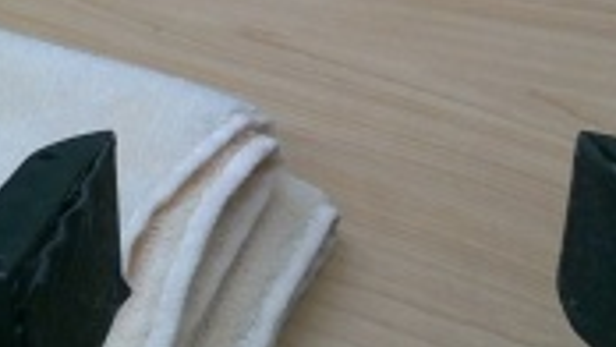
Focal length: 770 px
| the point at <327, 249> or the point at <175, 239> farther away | the point at <327, 249> |
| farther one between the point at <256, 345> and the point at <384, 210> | the point at <384, 210> |
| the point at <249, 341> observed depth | 8 inches |
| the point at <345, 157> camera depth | 10 inches |
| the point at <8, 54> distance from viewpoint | 9 inches |
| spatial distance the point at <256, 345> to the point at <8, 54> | 4 inches |
